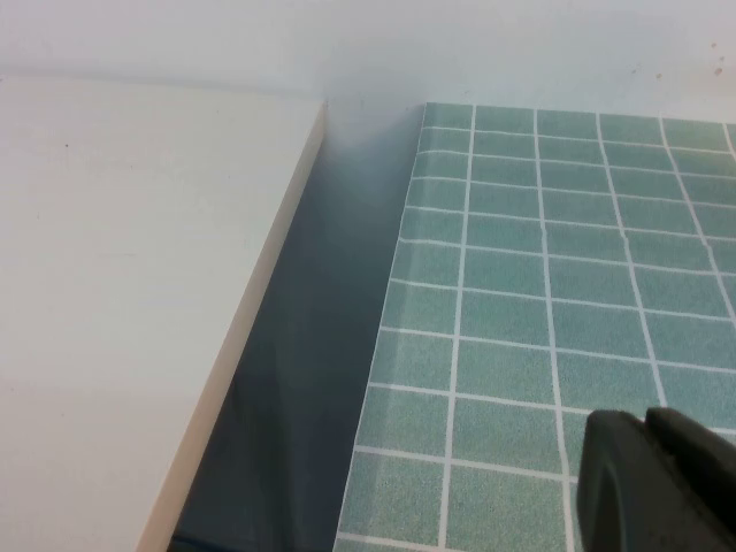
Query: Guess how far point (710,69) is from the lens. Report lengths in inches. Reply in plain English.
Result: The distance from the camera to point (710,69) is 21.5 in.
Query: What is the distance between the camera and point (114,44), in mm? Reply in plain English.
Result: The camera sees point (114,44) at a depth of 614 mm.
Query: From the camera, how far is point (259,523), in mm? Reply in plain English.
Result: The z-distance from the camera to point (259,523) is 1039 mm.
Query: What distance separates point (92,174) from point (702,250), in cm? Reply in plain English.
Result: Straight-line distance, point (92,174) to point (702,250): 42.7 cm.
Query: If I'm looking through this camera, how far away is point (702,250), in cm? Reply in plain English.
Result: Relative to the camera, point (702,250) sits at a depth of 43.7 cm.
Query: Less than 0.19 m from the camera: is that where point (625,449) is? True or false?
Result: True.
